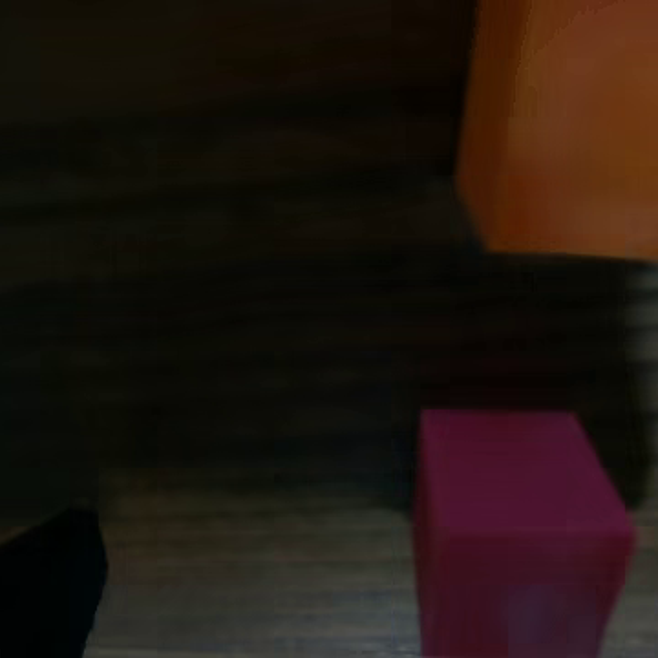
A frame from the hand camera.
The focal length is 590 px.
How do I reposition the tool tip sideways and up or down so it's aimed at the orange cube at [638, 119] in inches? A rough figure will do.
1 in to the right, 3 in up
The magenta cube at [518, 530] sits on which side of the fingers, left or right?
right
